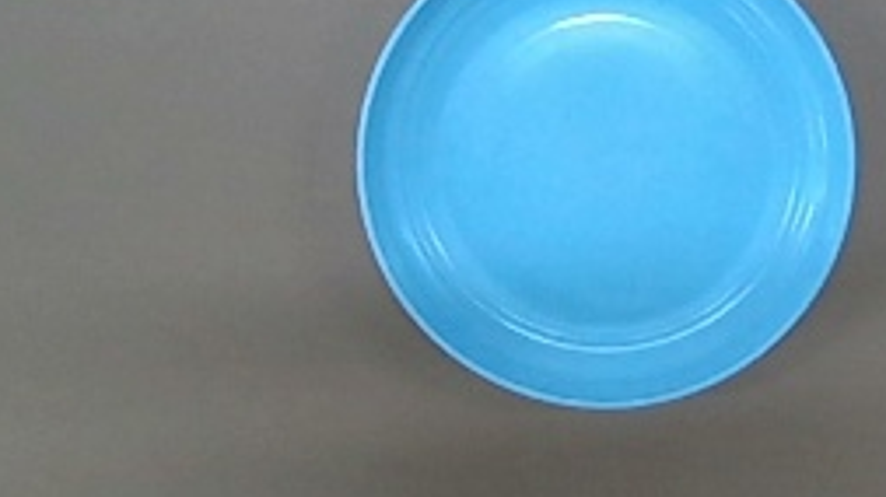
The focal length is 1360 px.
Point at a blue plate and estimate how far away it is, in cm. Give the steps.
Pixel: (607, 162)
Opposite edges: (358, 162), (856, 162)
Apparent size = 856 - 358 = 498 px
Real size ≈ 19.7 cm
Distance from the camera = focal length × real size / apparent size = 1360 × 19.7 / 498 = 53.8 cm
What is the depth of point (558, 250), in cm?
55.9
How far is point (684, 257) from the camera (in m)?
0.560
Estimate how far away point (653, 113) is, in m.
0.554
